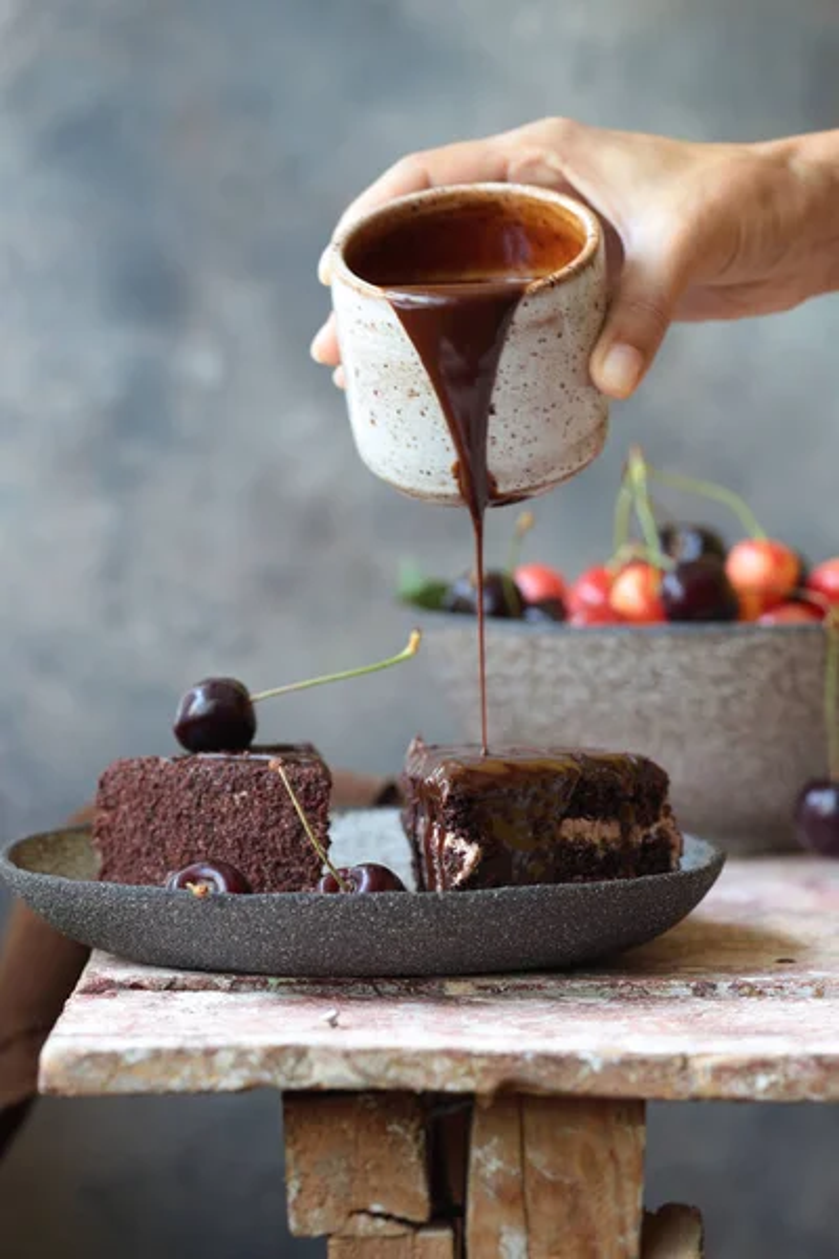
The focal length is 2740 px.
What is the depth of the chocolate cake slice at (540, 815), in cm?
79.2
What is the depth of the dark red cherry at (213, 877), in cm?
78.4
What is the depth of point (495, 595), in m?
1.043
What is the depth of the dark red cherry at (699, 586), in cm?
101.8
